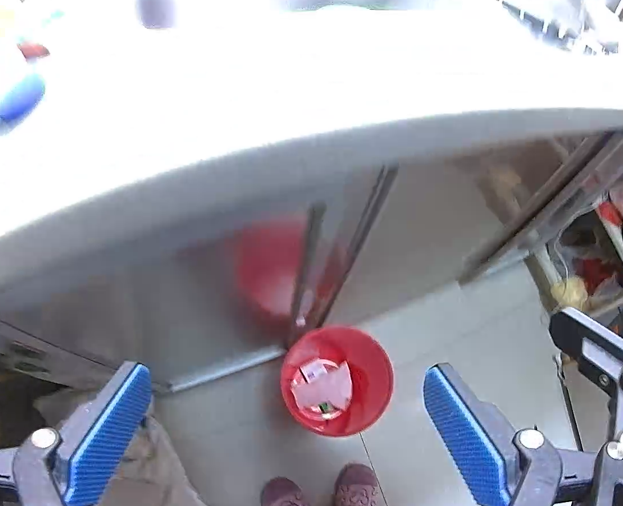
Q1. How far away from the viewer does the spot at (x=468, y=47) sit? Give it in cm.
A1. 22.7

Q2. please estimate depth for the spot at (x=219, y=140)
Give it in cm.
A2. 15.8

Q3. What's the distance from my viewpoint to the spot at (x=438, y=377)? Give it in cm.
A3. 9.5

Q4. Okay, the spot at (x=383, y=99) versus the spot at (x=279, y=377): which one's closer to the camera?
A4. spot at (x=383, y=99)

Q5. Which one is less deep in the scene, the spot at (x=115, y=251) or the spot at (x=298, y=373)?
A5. spot at (x=115, y=251)

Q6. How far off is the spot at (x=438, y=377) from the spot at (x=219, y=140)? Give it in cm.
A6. 13.8

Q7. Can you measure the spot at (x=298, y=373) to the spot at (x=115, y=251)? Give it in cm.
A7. 68.5

